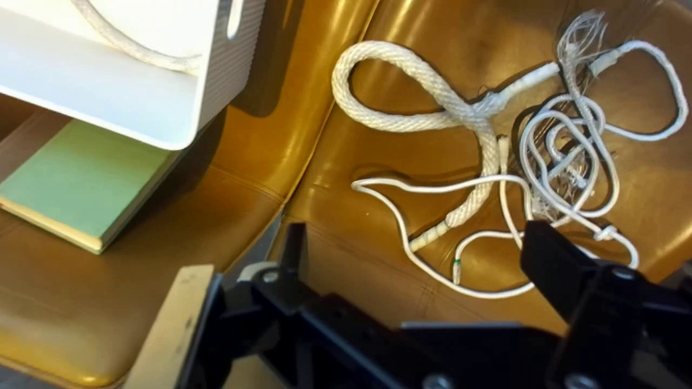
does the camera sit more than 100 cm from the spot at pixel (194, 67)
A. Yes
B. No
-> B
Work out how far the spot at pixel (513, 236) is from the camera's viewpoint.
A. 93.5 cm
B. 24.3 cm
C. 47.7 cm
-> C
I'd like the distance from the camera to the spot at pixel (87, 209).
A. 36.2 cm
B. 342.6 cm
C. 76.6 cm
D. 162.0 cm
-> A
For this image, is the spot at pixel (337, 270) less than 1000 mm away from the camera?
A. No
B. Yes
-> B
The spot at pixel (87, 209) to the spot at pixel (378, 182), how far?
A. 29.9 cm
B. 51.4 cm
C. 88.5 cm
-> A
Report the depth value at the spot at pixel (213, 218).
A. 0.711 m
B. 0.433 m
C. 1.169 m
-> B
